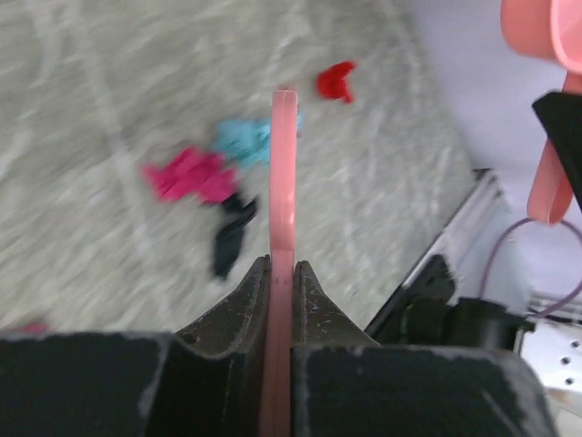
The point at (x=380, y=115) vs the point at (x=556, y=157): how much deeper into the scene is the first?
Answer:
around 11.1 inches
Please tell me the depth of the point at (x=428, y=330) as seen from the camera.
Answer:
around 18.1 inches
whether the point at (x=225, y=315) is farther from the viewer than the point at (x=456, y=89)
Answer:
no
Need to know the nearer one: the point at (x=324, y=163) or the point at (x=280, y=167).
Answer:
the point at (x=280, y=167)
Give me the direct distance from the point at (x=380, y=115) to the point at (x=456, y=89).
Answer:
around 6.5 inches
